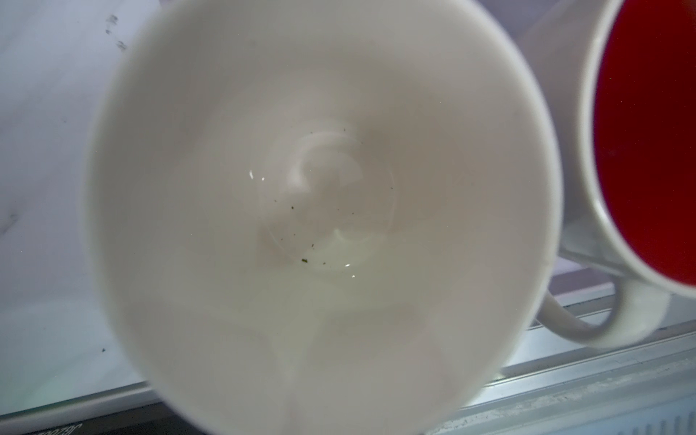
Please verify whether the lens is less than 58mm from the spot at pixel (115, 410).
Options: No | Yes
No

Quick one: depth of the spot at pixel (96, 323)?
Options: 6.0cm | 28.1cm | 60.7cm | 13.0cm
13.0cm

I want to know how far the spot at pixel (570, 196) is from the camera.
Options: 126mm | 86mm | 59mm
59mm

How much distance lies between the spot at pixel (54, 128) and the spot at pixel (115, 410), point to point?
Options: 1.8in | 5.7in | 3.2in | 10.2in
5.7in

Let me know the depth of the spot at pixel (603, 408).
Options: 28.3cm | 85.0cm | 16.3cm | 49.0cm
16.3cm

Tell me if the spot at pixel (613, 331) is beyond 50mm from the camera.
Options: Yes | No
Yes

